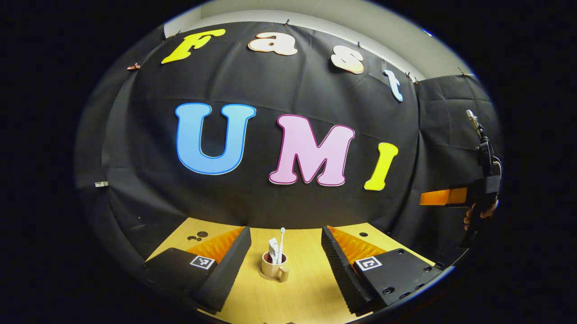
(1) what is distance of the point at (371, 117) to the camera
(Unit: inches) Roughly is fine. Number only.
Solution: 23
(2) How far away from the viewer does the point at (182, 105) sit? (Unit: inches) Roughly is fine. Number only.
Solution: 16
(3) the point at (316, 123) further from lens than the point at (397, 134)
Write 1 for yes and 0 for no.
Solution: 0
(4) Where along the depth axis is the point at (302, 108), counting from the camera? (Unit: inches) Roughly is fine. Number only.
Solution: 21
(5) which one is more distant the point at (392, 121) or the point at (295, 94)
Solution: point at (392, 121)
(6) For the log: distance between the point at (371, 117) and the point at (392, 121)? (Unit: inches) Roughly is fine. Number only.
Solution: 7
